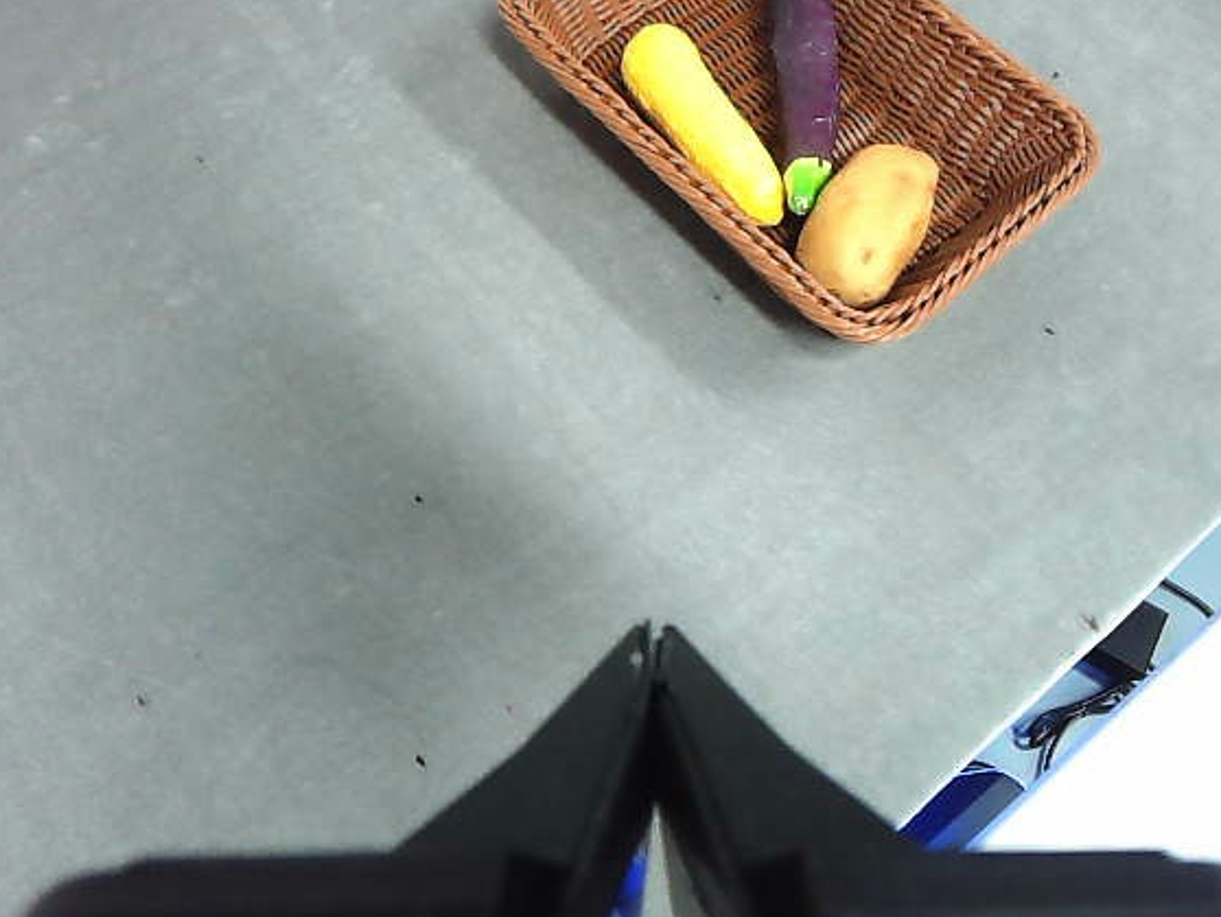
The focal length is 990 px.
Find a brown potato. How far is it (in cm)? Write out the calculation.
Position in the image: (867, 226)
Edges: (825, 287), (916, 151)
Size in pixels = √((916 − 825)² + (287 − 151)²) = 164 px
Actual size ≈ 8.6 cm
Depth = focal length × actual size / size in pixels = 990 × 8.6 / 164 = 51.9 cm
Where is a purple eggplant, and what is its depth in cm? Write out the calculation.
Position in the image: (799, 3)
Edges: (780, 94), (839, 89)
Size in pixels = √((839 − 780)² + (94 − 89)²) = 59 px
Actual size ≈ 3.3 cm
Depth = focal length × actual size / size in pixels = 990 × 3.3 / 59 = 55.4 cm
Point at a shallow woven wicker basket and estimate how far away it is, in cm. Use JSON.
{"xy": [926, 84], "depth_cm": 56.8}
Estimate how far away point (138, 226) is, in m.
0.54
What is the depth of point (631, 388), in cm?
51.6
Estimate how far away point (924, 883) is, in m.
0.06
